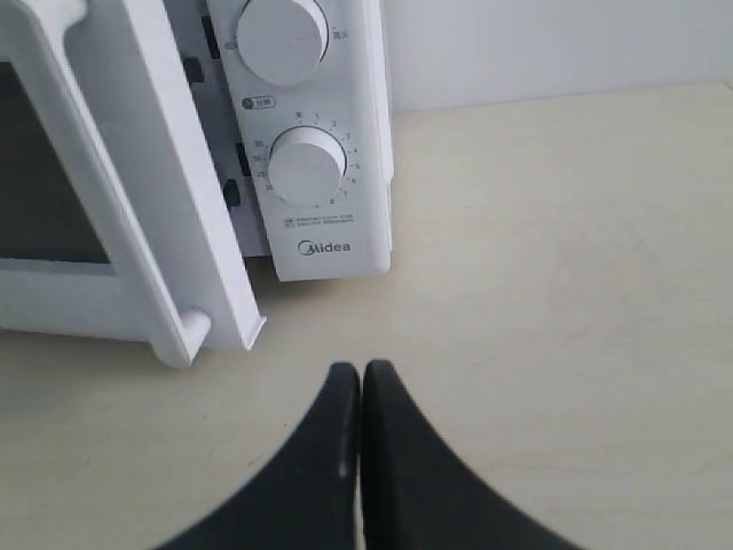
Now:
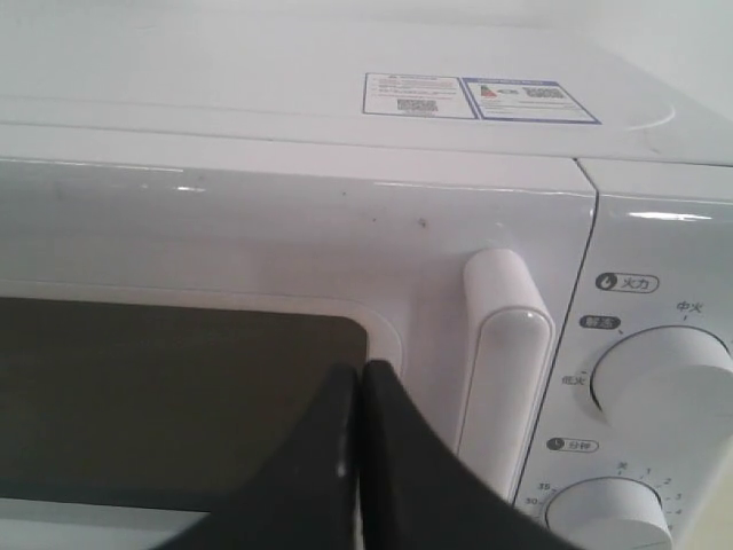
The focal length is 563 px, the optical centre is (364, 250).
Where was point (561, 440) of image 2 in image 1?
[250, 100]
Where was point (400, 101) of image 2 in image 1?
out of view
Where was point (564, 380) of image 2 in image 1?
[226, 47]
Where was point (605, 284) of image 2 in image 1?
out of view
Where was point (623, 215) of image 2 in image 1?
out of view
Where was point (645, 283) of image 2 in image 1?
out of view
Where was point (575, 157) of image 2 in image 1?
out of view
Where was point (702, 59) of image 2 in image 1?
out of view
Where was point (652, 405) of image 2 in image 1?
[268, 44]
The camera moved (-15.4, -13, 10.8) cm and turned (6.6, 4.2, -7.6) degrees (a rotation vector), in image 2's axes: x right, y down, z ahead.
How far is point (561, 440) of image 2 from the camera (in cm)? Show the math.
Match in image 1: (250, 100)
Lens distortion: small
With the camera's turn undone = (250, 100) rotated by (-6.6, -4.2, 7.6) degrees = (226, 149)
Shift in x = 226 - 561 = -335 px
Pixels from centre = 226 - 364 = -138 px
Depth = (focal length * move right - pixels from centre * move ahead) / shift = (563 * (-15.4) - (-138) * 10.8) / (-335) = (-8670.2 - (-1490.4)) / (-335) = -7179.8 / (-335) = 21.4 cm
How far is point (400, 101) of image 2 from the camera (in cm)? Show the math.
Match in image 1: out of view, so can't triangulate
Depth by eye: about 24.2 cm
